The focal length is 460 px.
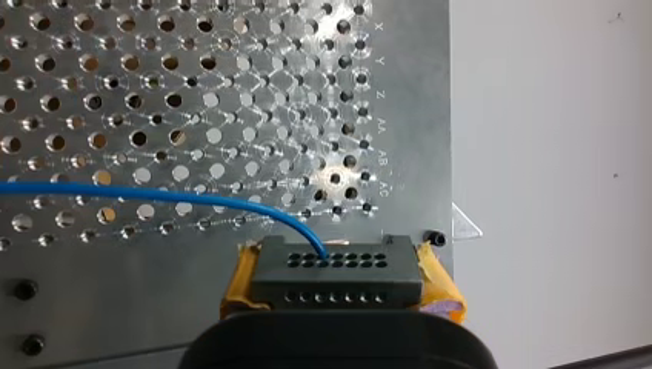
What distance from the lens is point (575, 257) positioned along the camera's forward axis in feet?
1.26

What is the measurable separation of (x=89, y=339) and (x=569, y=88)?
368 millimetres

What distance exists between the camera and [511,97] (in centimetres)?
34.2

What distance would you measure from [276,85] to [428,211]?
12.8 cm

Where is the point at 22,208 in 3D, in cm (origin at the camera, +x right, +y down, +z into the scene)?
(-15.7, 0.6, 23.9)

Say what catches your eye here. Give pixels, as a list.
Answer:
- black connector [339,279]
- blue cable [154,197]

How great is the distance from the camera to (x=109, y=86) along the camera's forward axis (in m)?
0.24

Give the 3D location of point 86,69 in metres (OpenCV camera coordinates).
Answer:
(-0.125, -0.066, 0.241)

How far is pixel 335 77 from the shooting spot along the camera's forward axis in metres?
0.28

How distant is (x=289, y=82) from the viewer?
0.891 ft

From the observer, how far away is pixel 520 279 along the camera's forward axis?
1.212 feet

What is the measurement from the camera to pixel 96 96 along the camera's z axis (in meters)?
0.24

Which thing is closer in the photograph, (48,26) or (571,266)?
(48,26)

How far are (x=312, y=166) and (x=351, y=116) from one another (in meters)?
0.04

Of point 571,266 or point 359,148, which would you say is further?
point 571,266

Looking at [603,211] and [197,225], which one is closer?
[197,225]

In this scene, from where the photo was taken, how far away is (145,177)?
25.4 cm

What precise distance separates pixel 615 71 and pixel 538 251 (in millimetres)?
154
